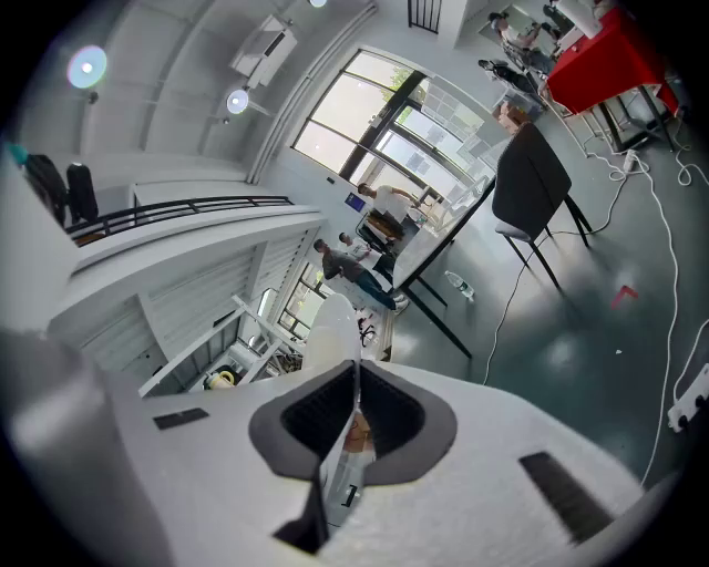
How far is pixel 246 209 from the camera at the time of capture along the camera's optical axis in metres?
2.219

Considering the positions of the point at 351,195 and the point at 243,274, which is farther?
the point at 351,195

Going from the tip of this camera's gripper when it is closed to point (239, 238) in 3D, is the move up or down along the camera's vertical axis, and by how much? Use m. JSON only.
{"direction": "up", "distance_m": 0.555}

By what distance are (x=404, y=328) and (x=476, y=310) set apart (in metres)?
1.086

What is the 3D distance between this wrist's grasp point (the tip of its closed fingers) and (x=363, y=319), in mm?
4307

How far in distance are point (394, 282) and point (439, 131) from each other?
426.9cm

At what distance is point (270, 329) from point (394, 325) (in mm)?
1793

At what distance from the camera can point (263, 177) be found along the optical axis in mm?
4125

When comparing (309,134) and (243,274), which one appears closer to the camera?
(243,274)

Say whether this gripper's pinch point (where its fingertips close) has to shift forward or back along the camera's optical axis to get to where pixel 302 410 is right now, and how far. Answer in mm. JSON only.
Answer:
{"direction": "back", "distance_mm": 49}

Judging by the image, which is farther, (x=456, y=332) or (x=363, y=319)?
(x=363, y=319)

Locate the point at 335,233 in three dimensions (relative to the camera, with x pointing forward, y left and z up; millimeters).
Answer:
(4316, 539, 1178)

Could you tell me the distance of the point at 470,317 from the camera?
3.946 feet

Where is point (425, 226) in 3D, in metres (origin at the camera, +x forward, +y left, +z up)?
(1.011, -0.457, 0.332)

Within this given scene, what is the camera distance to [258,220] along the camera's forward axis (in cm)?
234.9

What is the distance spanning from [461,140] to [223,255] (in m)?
4.832

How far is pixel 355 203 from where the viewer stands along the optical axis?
392.9 cm

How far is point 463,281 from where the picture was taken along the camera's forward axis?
130.6cm

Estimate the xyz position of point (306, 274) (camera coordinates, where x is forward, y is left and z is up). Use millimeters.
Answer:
(5022, 1516, 106)

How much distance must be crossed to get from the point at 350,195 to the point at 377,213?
34.35 inches

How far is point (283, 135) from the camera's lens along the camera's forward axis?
135.95 inches

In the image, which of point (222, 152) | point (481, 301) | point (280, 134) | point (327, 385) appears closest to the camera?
point (327, 385)

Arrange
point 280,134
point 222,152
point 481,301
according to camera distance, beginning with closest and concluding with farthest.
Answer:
point 481,301, point 222,152, point 280,134

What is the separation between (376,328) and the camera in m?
4.006

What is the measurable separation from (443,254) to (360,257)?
1.505 m

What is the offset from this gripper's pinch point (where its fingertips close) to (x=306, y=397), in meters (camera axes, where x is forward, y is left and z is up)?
(-0.046, 0.014, 0.002)

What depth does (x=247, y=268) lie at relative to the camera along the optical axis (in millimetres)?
2895
